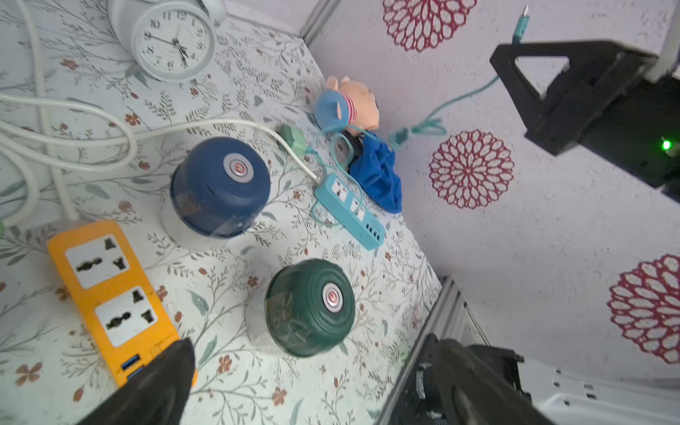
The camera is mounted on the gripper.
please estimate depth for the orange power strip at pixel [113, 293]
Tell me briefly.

8.0 inches or so.

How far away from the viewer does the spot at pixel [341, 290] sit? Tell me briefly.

10.4 inches.

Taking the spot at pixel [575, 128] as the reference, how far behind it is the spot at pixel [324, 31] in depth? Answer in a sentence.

The spot at pixel [324, 31] is farther by 20.2 inches.

